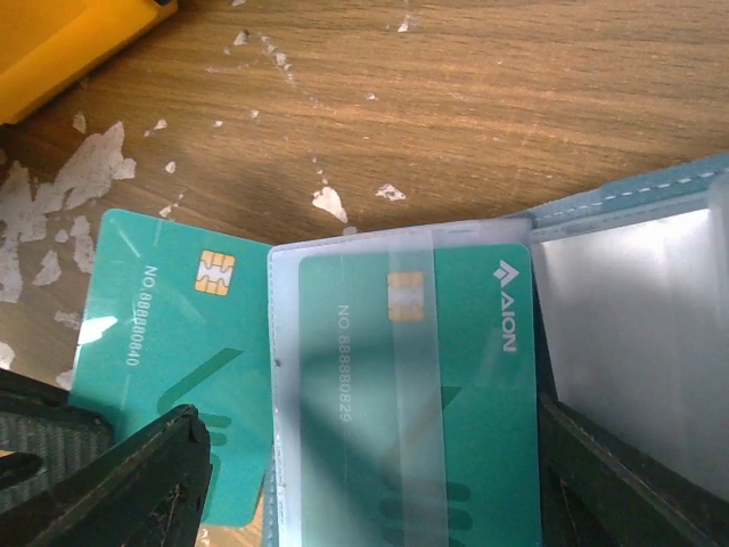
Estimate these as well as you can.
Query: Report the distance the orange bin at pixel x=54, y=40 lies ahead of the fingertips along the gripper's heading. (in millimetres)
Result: Approx. 83 millimetres.
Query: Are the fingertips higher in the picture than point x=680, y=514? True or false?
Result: True.
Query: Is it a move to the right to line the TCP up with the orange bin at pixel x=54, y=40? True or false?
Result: False.
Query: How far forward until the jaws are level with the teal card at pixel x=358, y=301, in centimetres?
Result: Around 1.9 centimetres to go.
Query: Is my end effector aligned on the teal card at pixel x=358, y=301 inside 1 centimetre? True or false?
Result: False.
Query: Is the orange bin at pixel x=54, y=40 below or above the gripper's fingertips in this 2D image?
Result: The orange bin at pixel x=54, y=40 appears above the gripper's fingertips in the 2D image.
